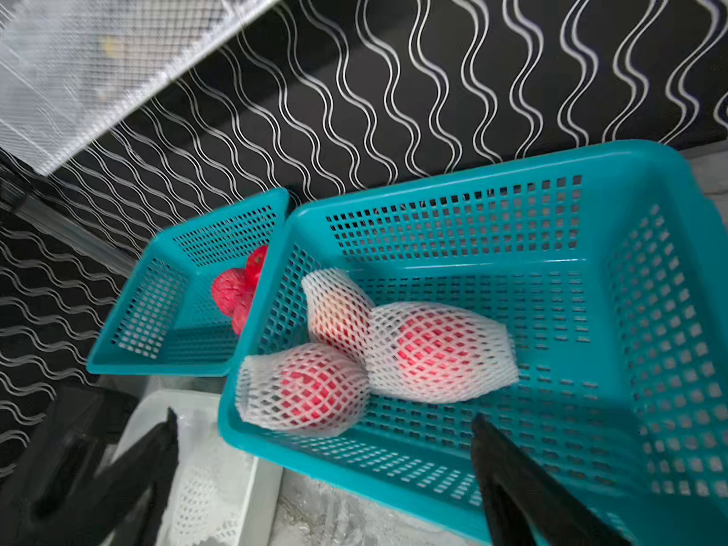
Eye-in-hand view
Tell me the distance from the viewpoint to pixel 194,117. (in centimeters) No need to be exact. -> Depth: 38 cm.
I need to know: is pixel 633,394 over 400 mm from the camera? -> No
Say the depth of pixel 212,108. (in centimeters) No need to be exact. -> 37 cm from the camera.
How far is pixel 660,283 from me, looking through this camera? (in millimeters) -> 234 mm.
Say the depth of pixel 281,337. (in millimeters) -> Pixel 281,337 sits about 338 mm away.
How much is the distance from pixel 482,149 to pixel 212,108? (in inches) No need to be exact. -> I'd say 13 in.
